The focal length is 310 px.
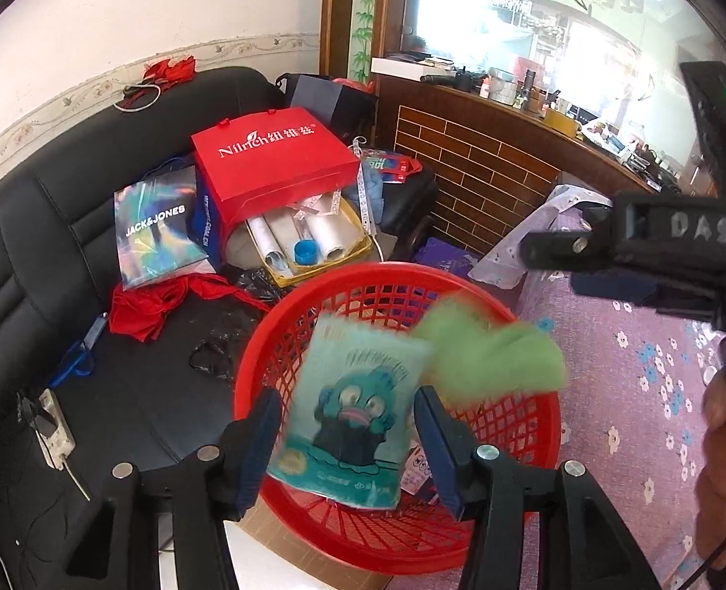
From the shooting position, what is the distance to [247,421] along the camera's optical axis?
0.087 meters

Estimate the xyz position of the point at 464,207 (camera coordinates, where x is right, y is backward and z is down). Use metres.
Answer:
(0.360, -1.011, -0.310)

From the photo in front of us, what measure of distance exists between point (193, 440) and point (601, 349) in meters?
0.632

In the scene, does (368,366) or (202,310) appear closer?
(368,366)

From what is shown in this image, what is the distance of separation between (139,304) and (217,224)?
280mm

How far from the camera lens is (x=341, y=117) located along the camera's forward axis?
2.940ft

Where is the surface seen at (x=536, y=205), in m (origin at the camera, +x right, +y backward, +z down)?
(0.545, -0.826, -0.288)

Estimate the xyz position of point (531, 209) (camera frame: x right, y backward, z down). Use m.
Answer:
(0.537, -0.844, -0.278)

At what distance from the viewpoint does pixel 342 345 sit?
0.124m

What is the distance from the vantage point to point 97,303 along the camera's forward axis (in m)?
0.573

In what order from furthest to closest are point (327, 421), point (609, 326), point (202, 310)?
point (202, 310) > point (609, 326) > point (327, 421)

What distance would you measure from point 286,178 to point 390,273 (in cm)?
49.9

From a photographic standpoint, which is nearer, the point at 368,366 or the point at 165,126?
the point at 368,366

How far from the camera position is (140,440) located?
1.394 ft

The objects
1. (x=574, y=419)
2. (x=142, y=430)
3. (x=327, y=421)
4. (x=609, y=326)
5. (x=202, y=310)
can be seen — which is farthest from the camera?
(x=202, y=310)

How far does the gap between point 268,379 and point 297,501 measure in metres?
0.077

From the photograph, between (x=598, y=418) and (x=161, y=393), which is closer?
(x=598, y=418)

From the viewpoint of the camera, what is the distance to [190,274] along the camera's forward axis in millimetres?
639

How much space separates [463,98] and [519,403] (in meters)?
0.935

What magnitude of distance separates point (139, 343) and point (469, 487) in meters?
0.719

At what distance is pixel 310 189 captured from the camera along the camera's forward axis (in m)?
0.686

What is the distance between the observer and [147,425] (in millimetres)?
446

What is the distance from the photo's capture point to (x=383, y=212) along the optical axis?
840mm
